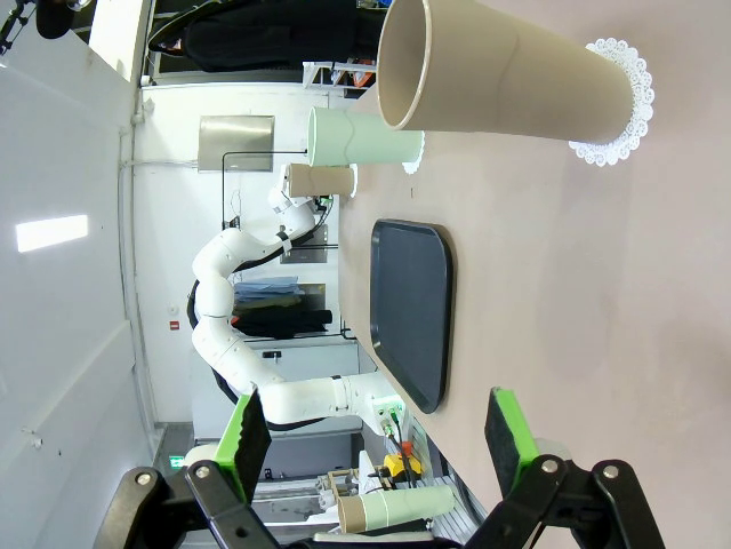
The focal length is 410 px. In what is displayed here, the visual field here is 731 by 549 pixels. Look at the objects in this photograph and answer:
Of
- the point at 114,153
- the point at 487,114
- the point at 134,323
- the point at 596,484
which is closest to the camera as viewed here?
the point at 596,484

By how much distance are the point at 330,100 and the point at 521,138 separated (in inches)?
168.37

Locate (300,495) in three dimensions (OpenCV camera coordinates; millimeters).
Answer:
(-665, 1976, 3530)

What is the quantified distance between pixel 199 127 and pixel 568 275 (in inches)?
169.42

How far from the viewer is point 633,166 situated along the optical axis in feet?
0.754

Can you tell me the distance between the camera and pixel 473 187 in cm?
44.6

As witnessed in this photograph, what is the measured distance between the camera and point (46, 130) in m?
1.941

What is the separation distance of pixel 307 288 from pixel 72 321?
8.006ft

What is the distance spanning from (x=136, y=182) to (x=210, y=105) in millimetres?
1099

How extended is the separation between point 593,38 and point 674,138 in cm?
10.9

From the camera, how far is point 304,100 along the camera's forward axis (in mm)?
4067

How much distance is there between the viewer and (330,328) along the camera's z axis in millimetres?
4560

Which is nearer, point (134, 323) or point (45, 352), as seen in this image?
point (45, 352)

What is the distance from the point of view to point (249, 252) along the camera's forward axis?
1083 millimetres

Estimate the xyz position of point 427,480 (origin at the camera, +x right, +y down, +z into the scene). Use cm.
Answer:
(14.2, 49.4, 96.5)

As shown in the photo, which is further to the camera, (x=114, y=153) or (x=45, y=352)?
(x=114, y=153)

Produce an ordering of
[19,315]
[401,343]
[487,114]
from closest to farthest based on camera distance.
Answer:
[487,114] → [401,343] → [19,315]

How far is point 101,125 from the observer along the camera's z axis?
278.2 centimetres

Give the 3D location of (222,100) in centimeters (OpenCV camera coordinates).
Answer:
(-154.8, -191.9, 381.7)

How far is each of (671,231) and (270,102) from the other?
14.407 ft

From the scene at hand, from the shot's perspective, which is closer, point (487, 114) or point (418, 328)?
point (487, 114)

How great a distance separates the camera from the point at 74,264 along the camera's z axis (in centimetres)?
256.6

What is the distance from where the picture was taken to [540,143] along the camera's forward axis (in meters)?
0.325
